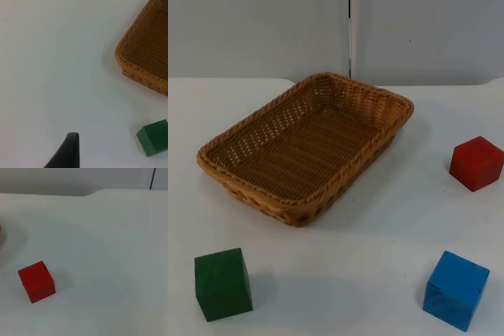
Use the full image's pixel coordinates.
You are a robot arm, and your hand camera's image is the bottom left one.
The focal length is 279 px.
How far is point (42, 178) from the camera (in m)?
0.668
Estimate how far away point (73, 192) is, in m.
0.694
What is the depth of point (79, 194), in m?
0.699
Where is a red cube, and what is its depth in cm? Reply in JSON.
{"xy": [37, 281], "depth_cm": 48.3}
